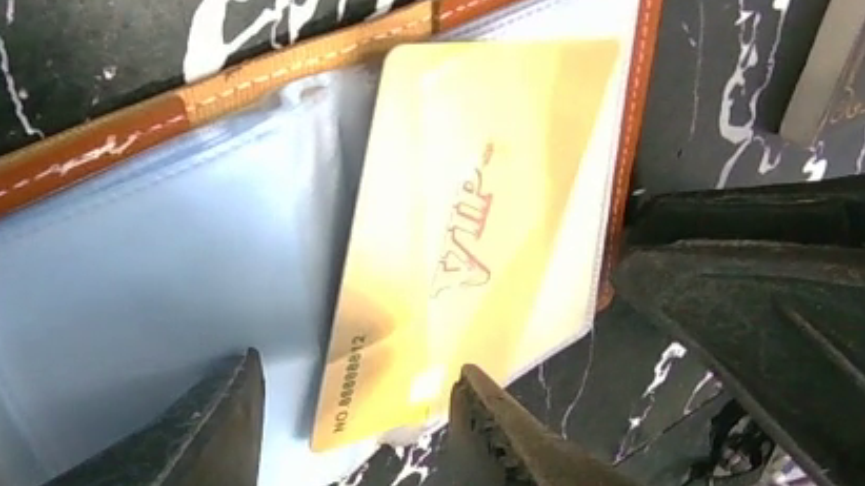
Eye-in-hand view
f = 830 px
Operator: What is the forward (approach-axis) distance from the jaw tips to the gold-orange VIP credit card in centimeters?
Robot: 2.5
Operator: is the gripper right of the wallet
Return a boolean.
Robot: True
Operator: In the left-right direction, how far is the gold-orange VIP credit card from the fingers in centimeters?
Robot: 2.4 to the right
